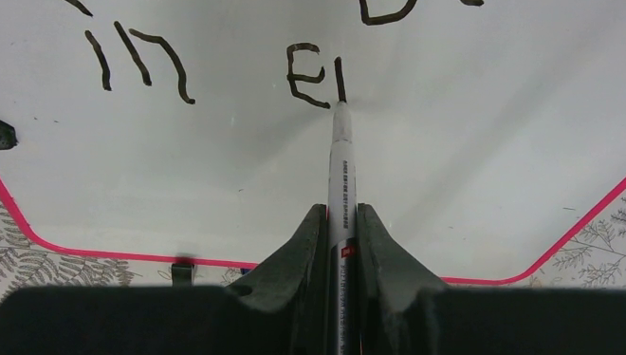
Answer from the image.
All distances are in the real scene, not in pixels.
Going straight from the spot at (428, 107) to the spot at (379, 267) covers 11.6 cm.
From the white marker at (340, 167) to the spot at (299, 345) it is 9.5 cm.
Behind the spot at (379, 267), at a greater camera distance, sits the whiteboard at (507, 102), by 9.2 cm.
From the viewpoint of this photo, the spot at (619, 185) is 22.4 cm away.
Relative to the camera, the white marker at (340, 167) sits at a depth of 15.1 cm.
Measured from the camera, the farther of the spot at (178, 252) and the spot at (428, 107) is the spot at (178, 252).
